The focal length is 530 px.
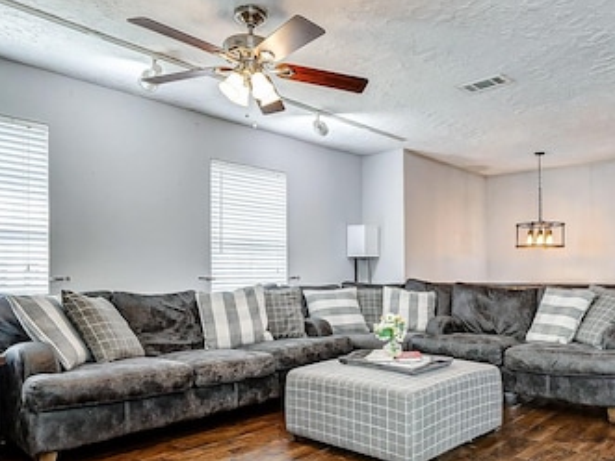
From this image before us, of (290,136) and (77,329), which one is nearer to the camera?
(77,329)

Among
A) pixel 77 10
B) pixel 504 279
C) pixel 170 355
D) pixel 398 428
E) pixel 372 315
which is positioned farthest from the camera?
pixel 504 279

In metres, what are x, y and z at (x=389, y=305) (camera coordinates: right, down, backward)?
(0.88, 0.79, -5.38)

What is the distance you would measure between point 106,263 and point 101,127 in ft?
3.57

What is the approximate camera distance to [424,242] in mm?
6524

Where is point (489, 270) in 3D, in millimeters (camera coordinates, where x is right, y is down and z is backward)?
(2780, 611, -7629)

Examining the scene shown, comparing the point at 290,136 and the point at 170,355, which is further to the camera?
the point at 290,136

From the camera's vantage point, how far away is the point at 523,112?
470cm

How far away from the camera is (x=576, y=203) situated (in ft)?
22.1

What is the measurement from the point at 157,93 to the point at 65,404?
8.73 feet

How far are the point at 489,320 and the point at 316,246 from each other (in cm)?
218

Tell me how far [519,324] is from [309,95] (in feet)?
9.14

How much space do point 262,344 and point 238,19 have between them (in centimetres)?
252

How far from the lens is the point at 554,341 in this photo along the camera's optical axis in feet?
13.5

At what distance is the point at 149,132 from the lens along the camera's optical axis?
15.8 ft

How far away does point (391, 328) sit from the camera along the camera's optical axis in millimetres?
3369

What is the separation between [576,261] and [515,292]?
98.4 inches

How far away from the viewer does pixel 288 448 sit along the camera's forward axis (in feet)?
10.6

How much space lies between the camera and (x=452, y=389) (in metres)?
2.96

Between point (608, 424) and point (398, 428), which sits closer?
point (398, 428)

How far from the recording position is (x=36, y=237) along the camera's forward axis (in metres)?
4.17

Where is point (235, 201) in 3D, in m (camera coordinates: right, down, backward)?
(-0.68, -0.27, -5.44)

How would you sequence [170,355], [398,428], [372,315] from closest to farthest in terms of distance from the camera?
[398,428]
[170,355]
[372,315]
